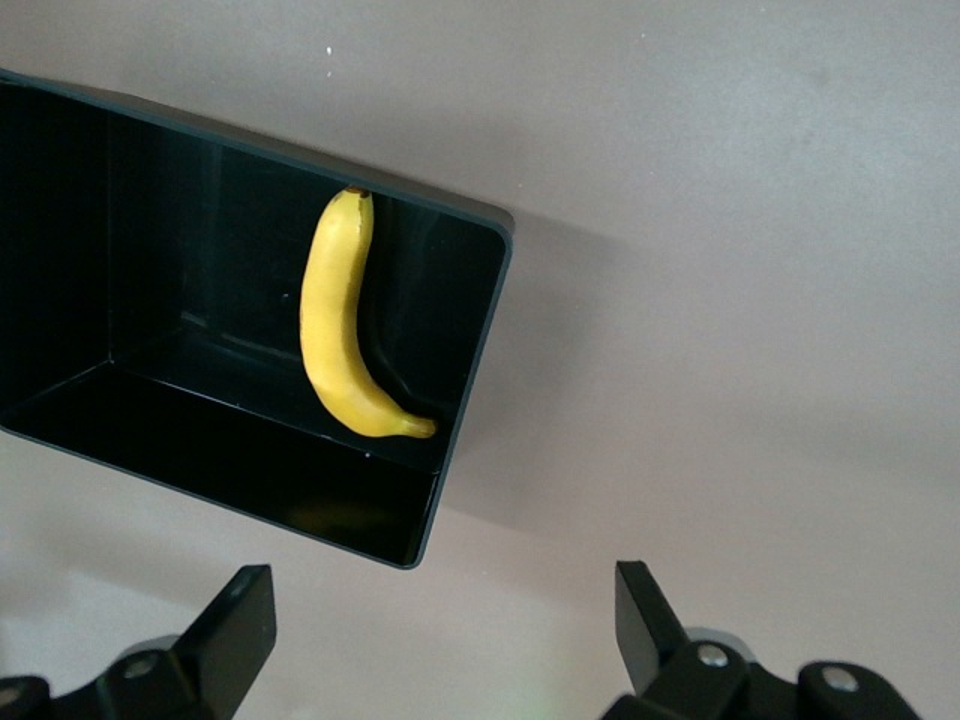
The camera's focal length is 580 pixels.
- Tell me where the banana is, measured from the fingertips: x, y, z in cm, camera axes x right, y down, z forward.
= (-9.3, -5.1, 25.0)
